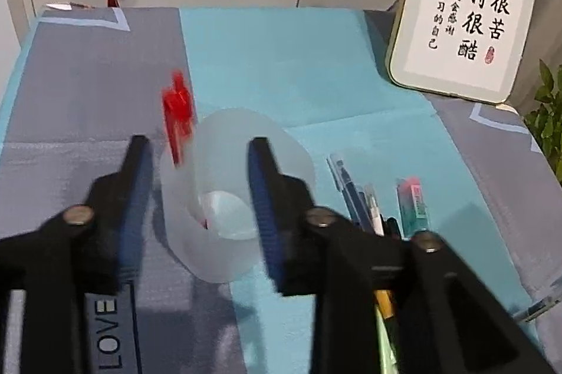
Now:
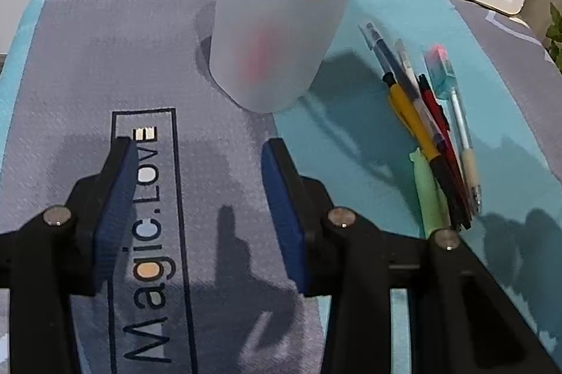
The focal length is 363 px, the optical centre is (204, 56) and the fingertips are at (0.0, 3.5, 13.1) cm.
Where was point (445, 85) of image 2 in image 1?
[415, 225]
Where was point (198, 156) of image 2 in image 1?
[156, 330]
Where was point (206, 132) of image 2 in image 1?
[162, 303]
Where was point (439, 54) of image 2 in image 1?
[412, 191]
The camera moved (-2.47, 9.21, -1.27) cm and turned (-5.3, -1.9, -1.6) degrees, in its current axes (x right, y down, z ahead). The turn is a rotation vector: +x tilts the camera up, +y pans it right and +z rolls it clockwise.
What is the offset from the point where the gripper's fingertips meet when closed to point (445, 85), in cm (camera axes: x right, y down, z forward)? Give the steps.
Match in image 1: (415, 225)
Lens distortion: too large to triangulate
Depth by eye: about 24.2 cm
Right of the camera: about 19.2 cm
Down from the camera: about 2.3 cm
From the fingertips = (right, down, depth) - fingertips = (19.2, 2.3, 24.2) - (0.0, 3.5, 13.1) = (19.2, -1.2, 11.1) cm
Between the fingers? no
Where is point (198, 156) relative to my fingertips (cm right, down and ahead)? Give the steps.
Match in image 1: (156, 330)
Lens distortion: too large to triangulate
Depth by eye: about 20.4 cm
Right of the camera: about -0.4 cm
Down from the camera: about 5.8 cm
From the fingertips = (right, down, depth) - fingertips = (-0.4, 5.8, 20.4) - (0.0, 3.5, 13.1) = (-0.4, 2.3, 7.3) cm
Between the fingers? no
